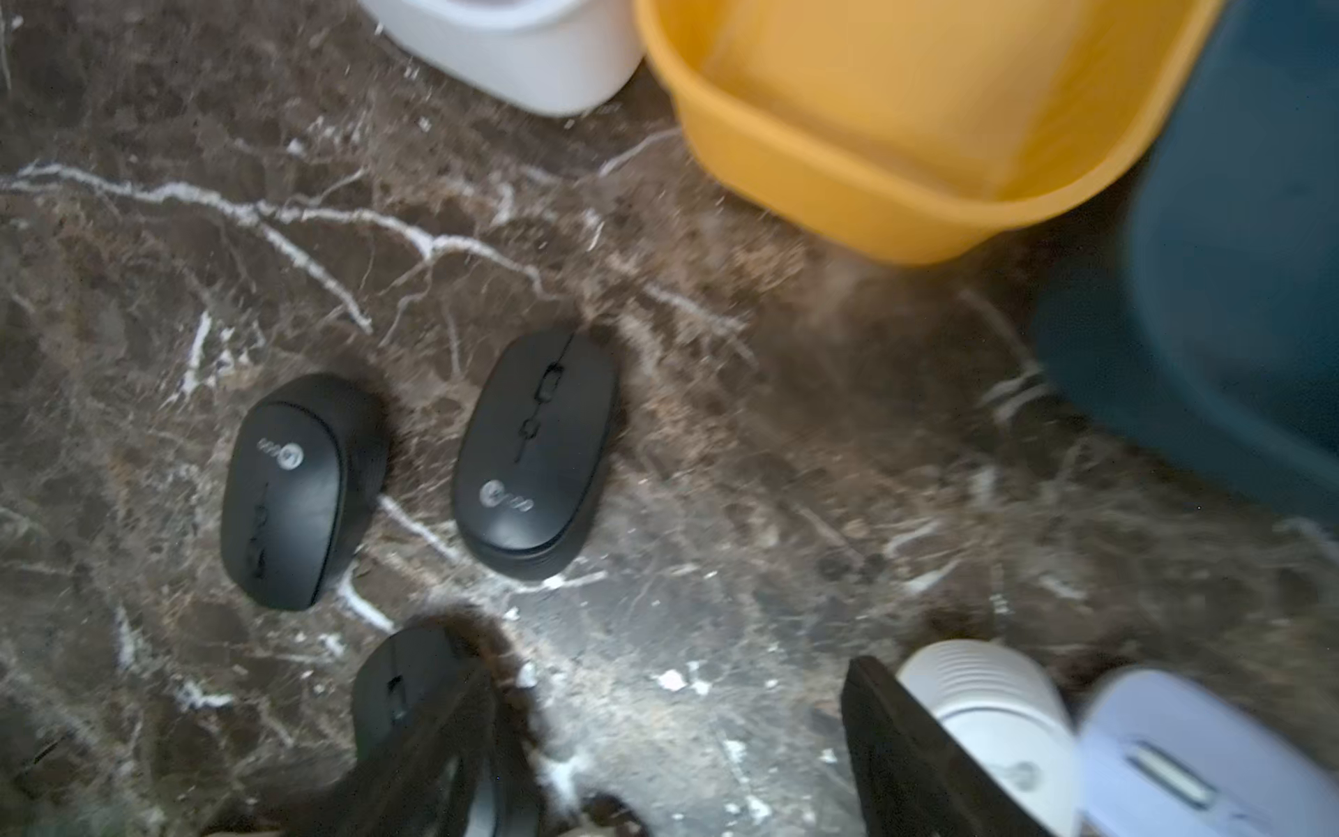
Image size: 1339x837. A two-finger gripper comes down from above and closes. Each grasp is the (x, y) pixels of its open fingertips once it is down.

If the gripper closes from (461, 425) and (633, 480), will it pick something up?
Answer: Yes

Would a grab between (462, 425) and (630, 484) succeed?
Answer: Yes

